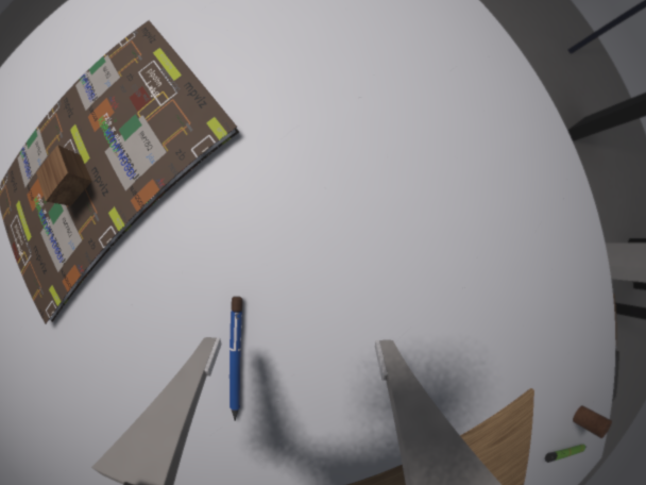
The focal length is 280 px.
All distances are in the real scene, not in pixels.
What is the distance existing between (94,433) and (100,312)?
12.9 centimetres

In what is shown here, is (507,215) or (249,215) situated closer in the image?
(249,215)

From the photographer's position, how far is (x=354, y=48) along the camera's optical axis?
17.3 centimetres

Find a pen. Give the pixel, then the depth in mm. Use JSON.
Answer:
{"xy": [235, 354], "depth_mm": 155}

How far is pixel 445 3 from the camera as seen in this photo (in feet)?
0.608

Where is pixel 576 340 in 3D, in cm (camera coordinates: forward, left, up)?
(19.7, -27.6, -10.4)

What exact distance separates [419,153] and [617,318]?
284.0 centimetres

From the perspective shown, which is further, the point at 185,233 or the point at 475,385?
the point at 475,385

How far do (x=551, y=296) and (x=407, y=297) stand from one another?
0.516 ft

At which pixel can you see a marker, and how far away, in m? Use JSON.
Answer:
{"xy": [554, 453], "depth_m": 0.189}

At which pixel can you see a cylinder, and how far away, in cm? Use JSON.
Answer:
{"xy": [582, 413], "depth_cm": 19.1}

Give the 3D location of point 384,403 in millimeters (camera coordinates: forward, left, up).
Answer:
(172, -44, -115)

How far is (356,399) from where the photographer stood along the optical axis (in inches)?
6.70

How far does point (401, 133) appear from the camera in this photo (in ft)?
0.576

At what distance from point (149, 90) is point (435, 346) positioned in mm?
272

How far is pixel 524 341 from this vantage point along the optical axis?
0.614 ft

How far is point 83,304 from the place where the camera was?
0.489 feet

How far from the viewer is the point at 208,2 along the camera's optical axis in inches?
6.34

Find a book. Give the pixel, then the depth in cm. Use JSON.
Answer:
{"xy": [123, 153], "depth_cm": 14.6}

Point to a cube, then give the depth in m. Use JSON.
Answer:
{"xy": [63, 177], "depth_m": 0.115}

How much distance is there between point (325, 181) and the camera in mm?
170
